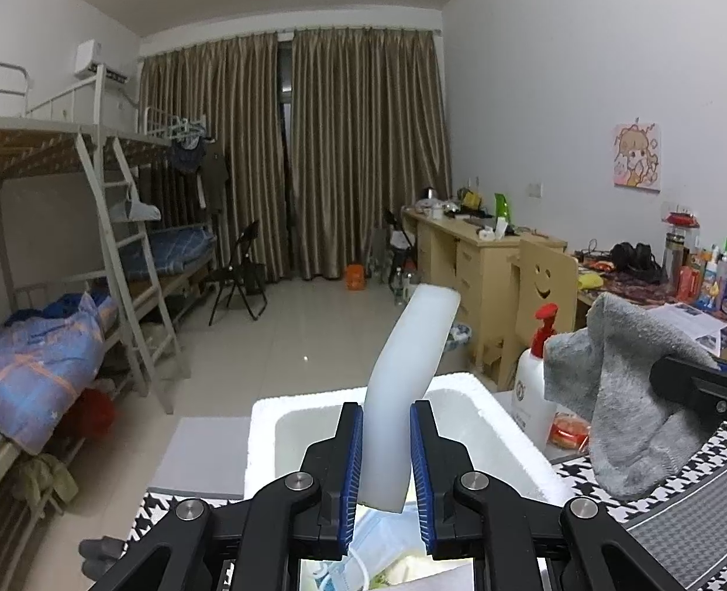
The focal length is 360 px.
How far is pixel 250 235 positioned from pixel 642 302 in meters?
2.451

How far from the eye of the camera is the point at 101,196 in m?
1.240

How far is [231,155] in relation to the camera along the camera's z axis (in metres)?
3.213

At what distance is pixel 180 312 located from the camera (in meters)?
2.648

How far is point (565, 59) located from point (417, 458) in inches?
85.79

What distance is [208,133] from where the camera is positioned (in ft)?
10.143

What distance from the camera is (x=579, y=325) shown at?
3.267ft

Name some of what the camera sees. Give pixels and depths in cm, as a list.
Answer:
- curved white foam strip [412, 368]: 12.5 cm
- white foam box [491, 413]: 22.2 cm

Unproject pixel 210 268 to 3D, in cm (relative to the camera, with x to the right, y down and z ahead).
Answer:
(-152.3, -27.9, 336.7)

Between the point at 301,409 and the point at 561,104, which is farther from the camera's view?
the point at 561,104

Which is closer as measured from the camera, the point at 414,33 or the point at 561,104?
the point at 561,104

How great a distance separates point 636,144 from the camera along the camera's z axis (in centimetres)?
110.9

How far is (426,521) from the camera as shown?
6.7cm

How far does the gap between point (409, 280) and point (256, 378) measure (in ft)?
4.725

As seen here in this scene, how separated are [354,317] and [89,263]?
2285 millimetres

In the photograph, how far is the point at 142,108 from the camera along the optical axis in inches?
114.21

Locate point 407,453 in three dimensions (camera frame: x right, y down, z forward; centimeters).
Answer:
(1.4, 5.0, 10.5)

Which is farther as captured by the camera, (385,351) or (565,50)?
(565,50)
